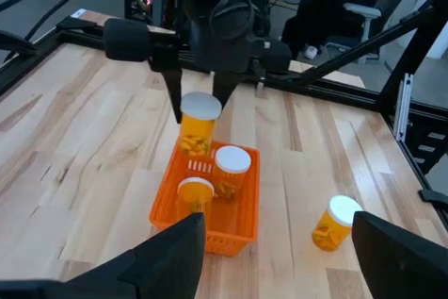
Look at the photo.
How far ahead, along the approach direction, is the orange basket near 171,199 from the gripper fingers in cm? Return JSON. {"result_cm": 24.0}
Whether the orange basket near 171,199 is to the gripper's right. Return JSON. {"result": false}
